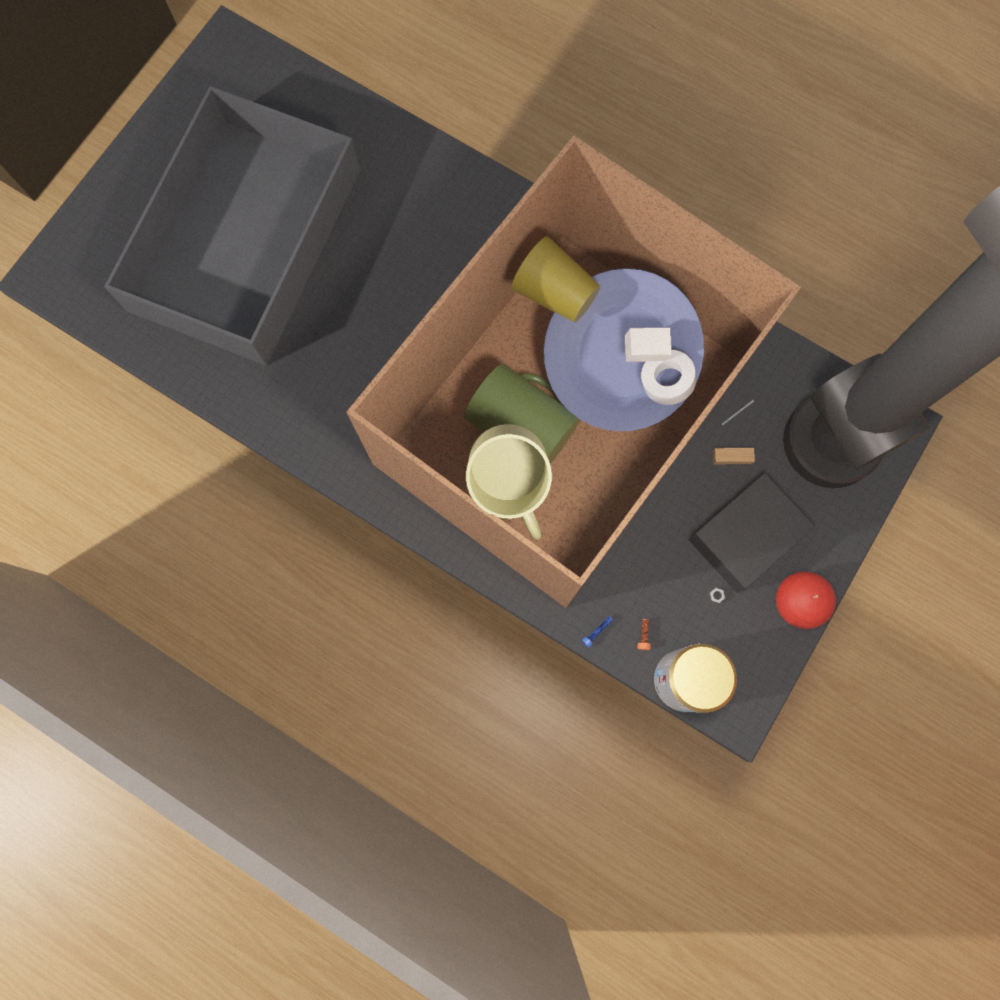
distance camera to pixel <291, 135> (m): 1.256
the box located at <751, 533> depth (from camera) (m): 1.135
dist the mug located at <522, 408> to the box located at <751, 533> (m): 0.311
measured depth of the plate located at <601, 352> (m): 1.141
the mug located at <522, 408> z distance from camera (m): 1.123
